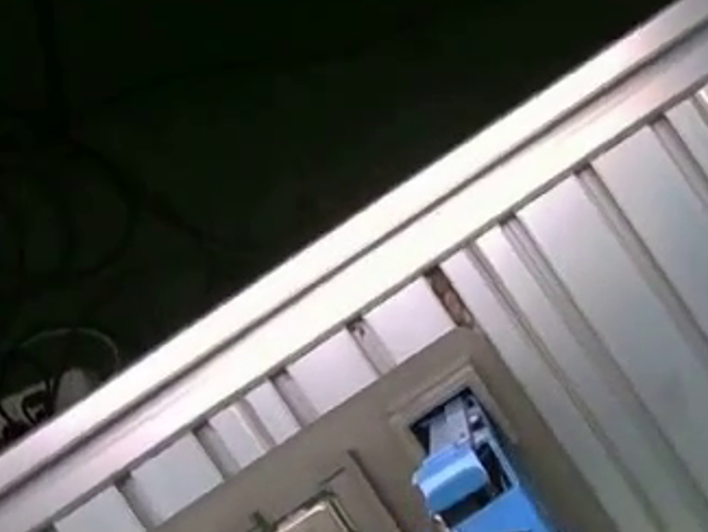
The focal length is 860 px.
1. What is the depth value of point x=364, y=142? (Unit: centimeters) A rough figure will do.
120
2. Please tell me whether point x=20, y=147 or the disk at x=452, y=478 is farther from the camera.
point x=20, y=147
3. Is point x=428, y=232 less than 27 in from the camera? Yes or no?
Yes.
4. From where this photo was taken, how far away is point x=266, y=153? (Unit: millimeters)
1208
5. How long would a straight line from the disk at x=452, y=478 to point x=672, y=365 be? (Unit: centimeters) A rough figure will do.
19
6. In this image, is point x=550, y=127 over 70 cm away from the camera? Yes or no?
No.
